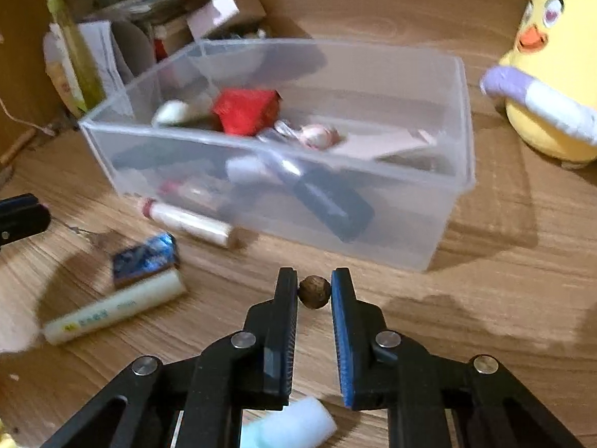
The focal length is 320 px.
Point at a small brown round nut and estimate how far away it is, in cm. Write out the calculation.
Location: (314, 292)
Opposite edges: (314, 275), (314, 309)
Size in the image = 309 - 275 = 34 px
True size ≈ 1.3 cm
Distance from the camera = focal length * true size / size in the image = 320 * 1.3 / 34 = 12.2 cm
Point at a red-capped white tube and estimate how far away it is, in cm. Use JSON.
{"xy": [190, 221], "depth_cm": 20.0}
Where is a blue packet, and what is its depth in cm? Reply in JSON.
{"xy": [146, 260], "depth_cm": 18.6}
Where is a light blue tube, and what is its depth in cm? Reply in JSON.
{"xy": [282, 438], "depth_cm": 10.5}
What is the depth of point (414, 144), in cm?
20.0
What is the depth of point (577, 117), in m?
0.152
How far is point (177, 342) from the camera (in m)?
0.153
